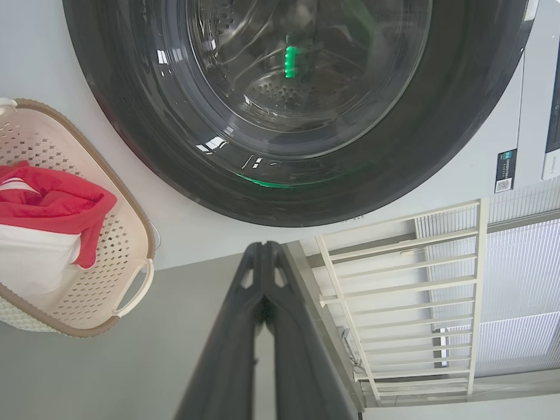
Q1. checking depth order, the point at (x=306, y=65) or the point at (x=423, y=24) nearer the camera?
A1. The point at (x=423, y=24).

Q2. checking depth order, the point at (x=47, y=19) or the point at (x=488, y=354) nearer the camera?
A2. The point at (x=47, y=19).

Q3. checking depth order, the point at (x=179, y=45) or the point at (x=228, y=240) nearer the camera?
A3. The point at (x=179, y=45).

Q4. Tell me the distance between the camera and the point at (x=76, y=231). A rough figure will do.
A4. 367 millimetres.

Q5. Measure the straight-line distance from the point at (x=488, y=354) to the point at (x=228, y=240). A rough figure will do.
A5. 2542 millimetres.

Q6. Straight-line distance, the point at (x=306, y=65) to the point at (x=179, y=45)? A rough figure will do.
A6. 180 millimetres.

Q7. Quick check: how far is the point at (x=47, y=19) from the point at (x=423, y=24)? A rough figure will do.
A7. 510 millimetres.

